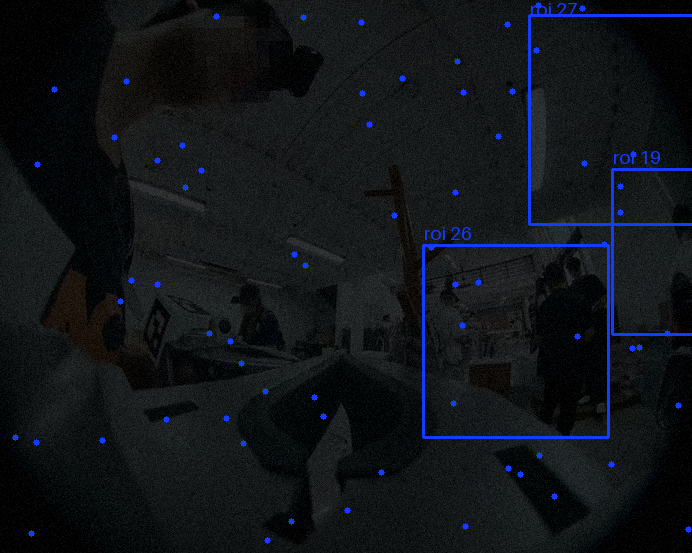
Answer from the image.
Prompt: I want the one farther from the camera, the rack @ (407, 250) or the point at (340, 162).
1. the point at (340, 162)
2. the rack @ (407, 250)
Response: 1

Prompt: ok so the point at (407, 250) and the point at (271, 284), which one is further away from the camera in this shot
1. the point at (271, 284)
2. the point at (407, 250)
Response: 1

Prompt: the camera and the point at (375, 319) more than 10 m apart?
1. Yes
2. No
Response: 2

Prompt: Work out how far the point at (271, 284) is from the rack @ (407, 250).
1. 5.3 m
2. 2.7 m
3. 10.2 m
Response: 1

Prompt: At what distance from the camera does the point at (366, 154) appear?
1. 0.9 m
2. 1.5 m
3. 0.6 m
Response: 2

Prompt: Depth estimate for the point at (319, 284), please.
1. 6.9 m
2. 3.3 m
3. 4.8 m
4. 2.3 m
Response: 3

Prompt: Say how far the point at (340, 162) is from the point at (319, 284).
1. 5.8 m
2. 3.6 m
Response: 2

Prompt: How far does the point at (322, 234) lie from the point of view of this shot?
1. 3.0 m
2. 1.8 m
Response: 1

